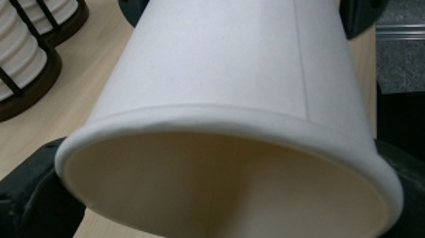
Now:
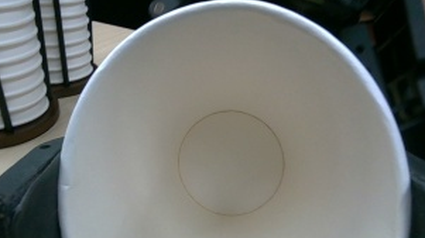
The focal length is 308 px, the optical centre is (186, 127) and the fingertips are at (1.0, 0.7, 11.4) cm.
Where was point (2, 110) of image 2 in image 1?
[1, 77]
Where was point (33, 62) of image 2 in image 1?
[6, 17]
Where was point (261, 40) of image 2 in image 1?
out of view
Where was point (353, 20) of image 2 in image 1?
out of view
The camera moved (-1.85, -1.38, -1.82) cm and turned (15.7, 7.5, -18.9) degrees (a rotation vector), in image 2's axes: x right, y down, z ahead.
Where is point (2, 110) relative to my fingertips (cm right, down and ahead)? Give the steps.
Same point in image 1: (1, 77)
Lens distortion: small
With the camera's turn undone = (1, 77) rotated by (-15.7, -7.5, 18.9) degrees = (-36, 93)
Shift in x = -36 - 2 = -38 px
Pixels from centre = -36 - 186 = -222 px
Depth = (focal length * move right - pixels from centre * move ahead) / shift = (308 * (-1.85) - (-222) * (-1.82)) / (-38) = (-569.8 - 404.04) / (-38) = -973.84 / (-38) = 25.6 cm
Right of the camera ~ -15.5 cm
Down from the camera ~ -1.4 cm
Offset = (right, down, depth) - fingertips = (-15.5, -1.4, 25.6) - (1.0, 0.7, 11.4) = (-16.5, -2.1, 14.2) cm
Would the fingertips close on that exact spot? no
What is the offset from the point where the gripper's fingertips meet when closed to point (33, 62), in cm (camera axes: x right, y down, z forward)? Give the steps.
Same point in image 1: (6, 17)
Lens distortion: small
With the camera's turn undone = (6, 17) rotated by (-15.7, -7.5, 18.9) degrees = (-1, 42)
Shift in x = -1 - 33 = -34 px
Pixels from centre = -1 - 186 = -187 px
Depth = (focal length * move right - pixels from centre * move ahead) / shift = (308 * (-1.85) - (-187) * (-1.82)) / (-34) = (-569.8 - 340.34) / (-34) = -910.14 / (-34) = 26.8 cm
Right of the camera ~ -13.5 cm
Down from the camera ~ -5.7 cm
Offset = (right, down, depth) - fingertips = (-13.5, -5.7, 26.8) - (1.0, 0.7, 11.4) = (-14.5, -6.4, 15.4) cm
Would the fingertips close on that exact spot? no
